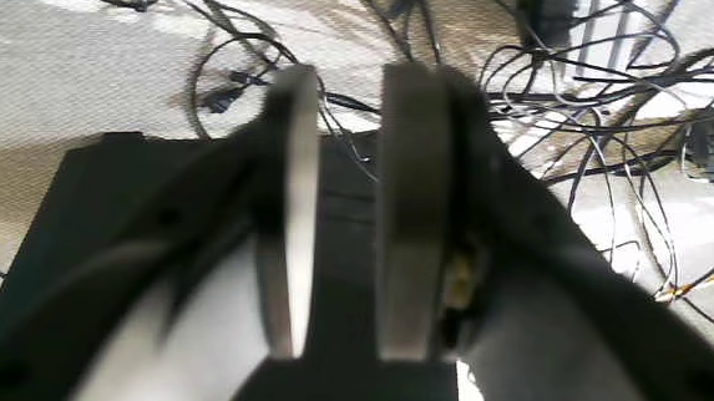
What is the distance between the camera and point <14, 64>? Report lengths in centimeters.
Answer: The depth is 72.3 centimeters.
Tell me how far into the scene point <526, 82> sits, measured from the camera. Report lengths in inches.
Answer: 28.0 inches or so.
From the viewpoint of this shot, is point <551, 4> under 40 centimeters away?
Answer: no
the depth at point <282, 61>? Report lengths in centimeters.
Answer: Approximately 70.9 centimeters.
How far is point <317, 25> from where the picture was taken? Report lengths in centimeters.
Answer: I'd estimate 67.7 centimeters.
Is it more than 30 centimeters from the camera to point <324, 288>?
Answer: yes
